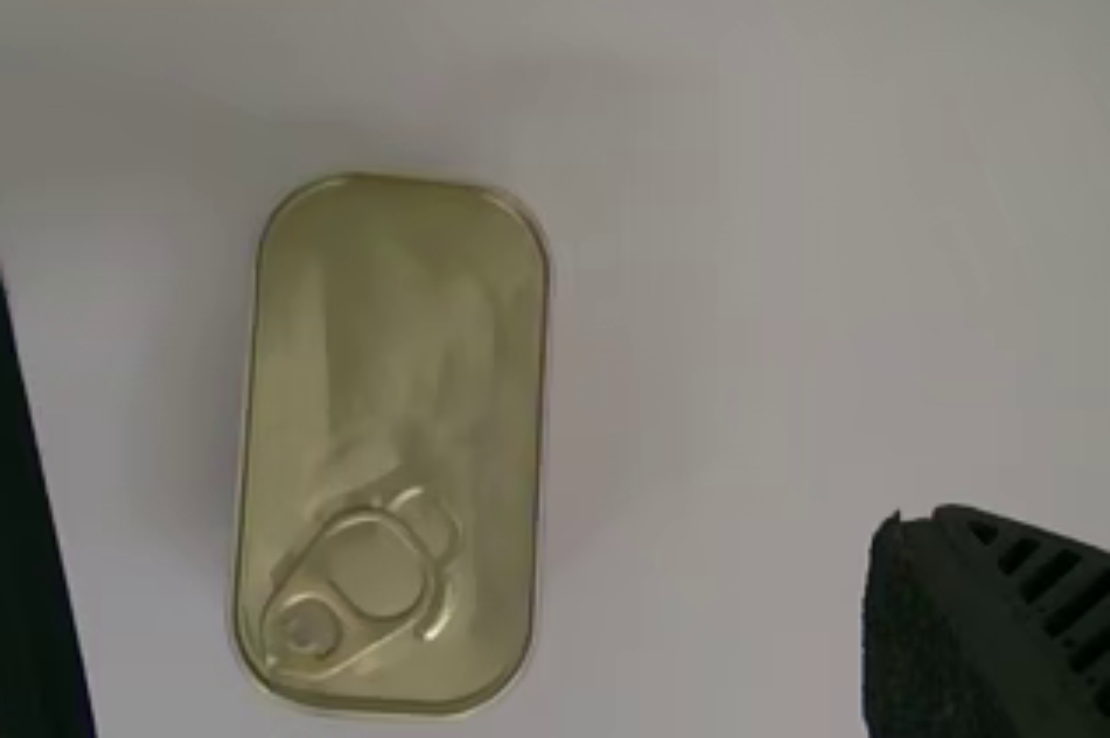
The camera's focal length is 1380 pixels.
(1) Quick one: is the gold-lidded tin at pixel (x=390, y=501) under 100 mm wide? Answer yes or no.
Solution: Yes
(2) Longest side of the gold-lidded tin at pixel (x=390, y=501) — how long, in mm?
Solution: Probably 99 mm.
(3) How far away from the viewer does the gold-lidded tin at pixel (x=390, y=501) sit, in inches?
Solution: Looks like 10.0 in.
